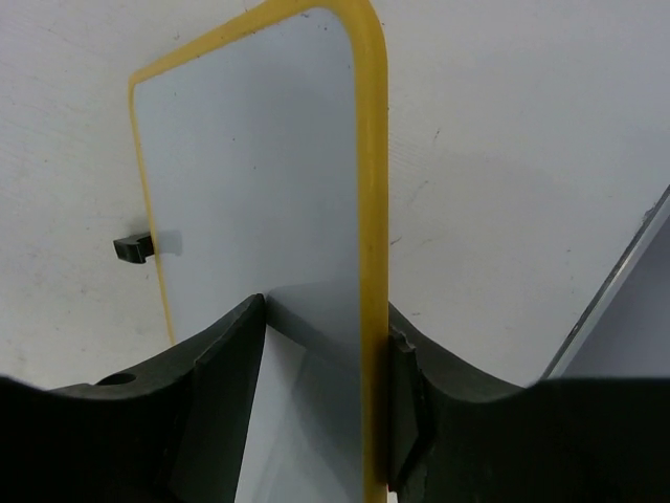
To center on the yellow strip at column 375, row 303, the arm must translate right.
